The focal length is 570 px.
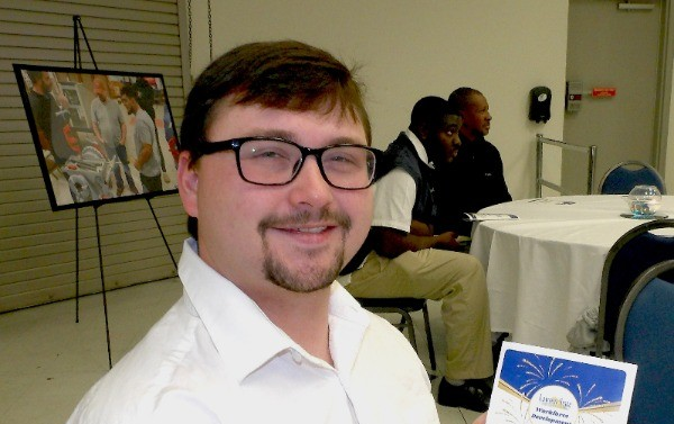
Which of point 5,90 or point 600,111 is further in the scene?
point 600,111

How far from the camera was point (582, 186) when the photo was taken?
5.59 meters

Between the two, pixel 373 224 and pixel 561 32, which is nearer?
pixel 373 224

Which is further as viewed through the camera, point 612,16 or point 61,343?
point 612,16

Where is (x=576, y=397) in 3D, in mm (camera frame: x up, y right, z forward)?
(-265, 344, 817)

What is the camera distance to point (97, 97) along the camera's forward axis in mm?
2971

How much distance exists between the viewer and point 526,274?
2223 mm

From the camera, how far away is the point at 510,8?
4.95 m

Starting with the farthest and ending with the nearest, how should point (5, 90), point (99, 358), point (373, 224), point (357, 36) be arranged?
1. point (357, 36)
2. point (5, 90)
3. point (99, 358)
4. point (373, 224)

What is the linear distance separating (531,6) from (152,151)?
359cm

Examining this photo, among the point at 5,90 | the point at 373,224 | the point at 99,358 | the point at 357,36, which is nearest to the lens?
the point at 373,224

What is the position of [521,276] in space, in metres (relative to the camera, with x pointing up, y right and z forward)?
(-0.25, 0.72, 2.23)

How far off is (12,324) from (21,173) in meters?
0.96

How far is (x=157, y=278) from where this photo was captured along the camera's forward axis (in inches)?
172

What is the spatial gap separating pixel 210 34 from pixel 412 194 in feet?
8.94

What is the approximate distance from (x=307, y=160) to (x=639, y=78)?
5.63 metres

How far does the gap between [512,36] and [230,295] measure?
4834 mm

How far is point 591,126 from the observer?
5465 millimetres

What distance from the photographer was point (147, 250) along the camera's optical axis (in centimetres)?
428

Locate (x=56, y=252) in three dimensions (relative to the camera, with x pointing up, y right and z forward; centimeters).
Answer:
(-28, -191, 389)

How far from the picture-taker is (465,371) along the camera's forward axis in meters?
2.37

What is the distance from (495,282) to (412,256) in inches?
15.0

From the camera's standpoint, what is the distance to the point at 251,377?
718mm
